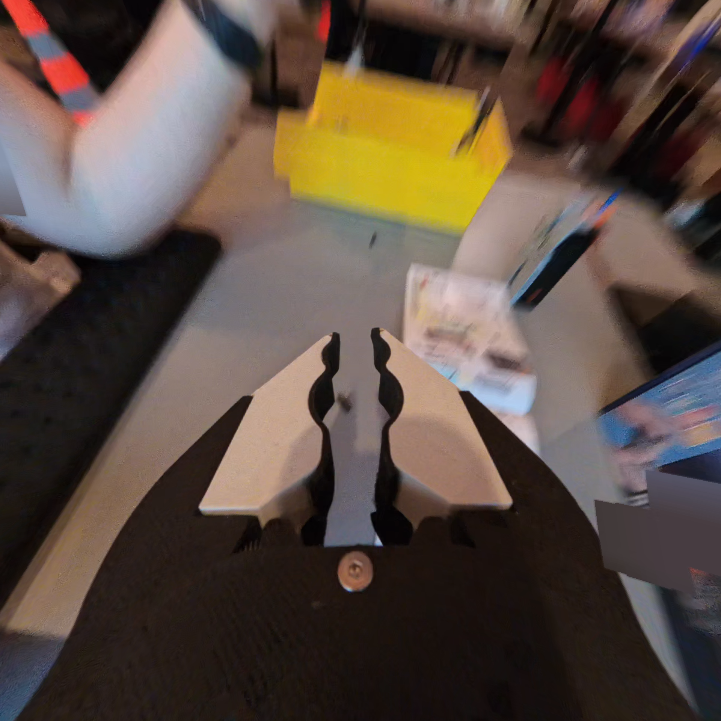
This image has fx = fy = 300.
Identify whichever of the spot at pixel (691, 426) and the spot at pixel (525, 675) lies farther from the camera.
spot at pixel (691, 426)
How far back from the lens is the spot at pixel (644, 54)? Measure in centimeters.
205.5
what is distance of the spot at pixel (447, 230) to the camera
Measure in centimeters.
44.7
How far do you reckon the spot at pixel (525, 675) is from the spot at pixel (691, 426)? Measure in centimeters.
26.9
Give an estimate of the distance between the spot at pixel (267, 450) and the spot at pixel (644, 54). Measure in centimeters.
348.6
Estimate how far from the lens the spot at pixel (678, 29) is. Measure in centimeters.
230.4
